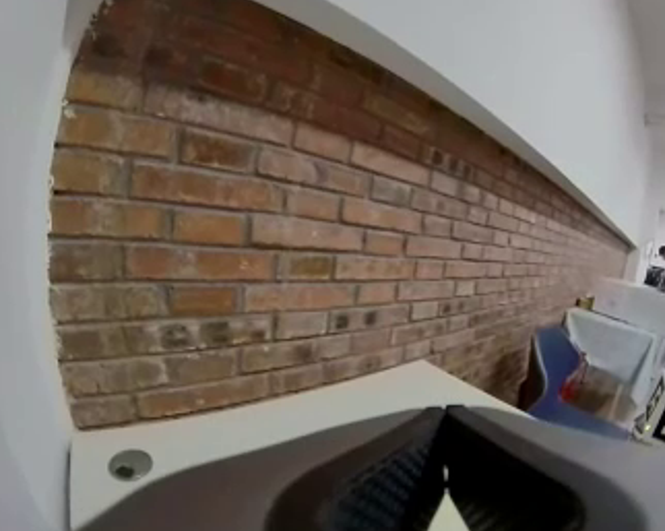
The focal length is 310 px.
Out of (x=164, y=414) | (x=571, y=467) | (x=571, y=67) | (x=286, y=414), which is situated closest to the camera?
(x=571, y=467)

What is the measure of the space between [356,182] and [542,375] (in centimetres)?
96.6

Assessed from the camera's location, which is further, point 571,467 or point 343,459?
point 343,459

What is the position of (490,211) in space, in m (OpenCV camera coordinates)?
(0.502, -0.180, 0.908)

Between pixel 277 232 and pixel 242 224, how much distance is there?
6.4cm

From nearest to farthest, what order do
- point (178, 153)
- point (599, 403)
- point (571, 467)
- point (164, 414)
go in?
point (571, 467), point (178, 153), point (164, 414), point (599, 403)

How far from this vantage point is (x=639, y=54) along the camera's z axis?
4.958ft

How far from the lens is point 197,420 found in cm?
53.6

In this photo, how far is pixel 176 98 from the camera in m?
0.440

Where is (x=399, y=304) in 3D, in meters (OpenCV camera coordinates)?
(0.166, 0.100, 0.772)

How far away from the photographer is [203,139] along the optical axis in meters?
0.476

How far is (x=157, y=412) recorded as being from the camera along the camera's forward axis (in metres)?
0.514

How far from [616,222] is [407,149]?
2.080m

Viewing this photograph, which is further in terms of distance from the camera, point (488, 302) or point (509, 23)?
point (488, 302)

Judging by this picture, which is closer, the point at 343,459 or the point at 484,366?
the point at 343,459

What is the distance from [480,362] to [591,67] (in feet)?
4.501

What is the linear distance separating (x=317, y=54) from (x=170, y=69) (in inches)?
9.89

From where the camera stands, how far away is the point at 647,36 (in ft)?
4.311

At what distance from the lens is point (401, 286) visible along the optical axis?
76.1cm

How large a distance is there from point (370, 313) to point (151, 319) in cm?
44.2

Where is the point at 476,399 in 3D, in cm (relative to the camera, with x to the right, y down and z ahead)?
(32.6, 32.8, 65.1)

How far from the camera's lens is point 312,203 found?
1.955 ft

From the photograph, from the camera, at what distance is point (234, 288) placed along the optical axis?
552 millimetres
